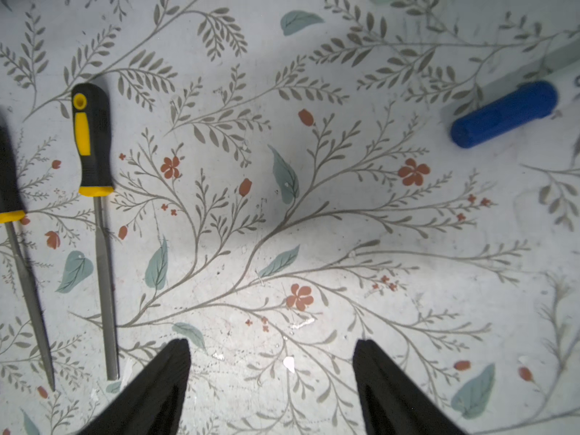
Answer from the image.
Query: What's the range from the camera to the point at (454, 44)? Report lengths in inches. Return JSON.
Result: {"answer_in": 5.2}
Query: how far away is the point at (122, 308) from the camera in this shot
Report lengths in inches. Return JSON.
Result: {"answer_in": 6.2}
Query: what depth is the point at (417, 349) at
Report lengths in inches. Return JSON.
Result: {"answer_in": 5.8}
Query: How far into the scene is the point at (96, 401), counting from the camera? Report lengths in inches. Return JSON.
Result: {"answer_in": 6.5}
